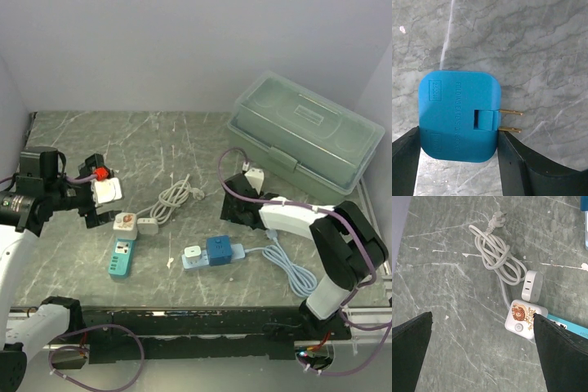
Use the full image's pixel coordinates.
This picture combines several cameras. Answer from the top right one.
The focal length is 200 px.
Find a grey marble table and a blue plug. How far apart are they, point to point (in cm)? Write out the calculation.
Grey marble table: pixel (569, 54), depth ~ 13.6 cm
Blue plug: pixel (454, 104), depth ~ 13.1 cm
Offset across the image ~ 8.6 cm
Depth offset = 13.6 - 13.1 = 0.5 cm
Distance = sqrt(offset across the image**2 + depth offset**2) = sqrt(8.6**2 + 0.5**2) = 8.6 cm
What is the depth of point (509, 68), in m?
0.143
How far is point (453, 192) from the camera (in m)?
0.170
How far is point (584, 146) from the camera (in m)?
0.148
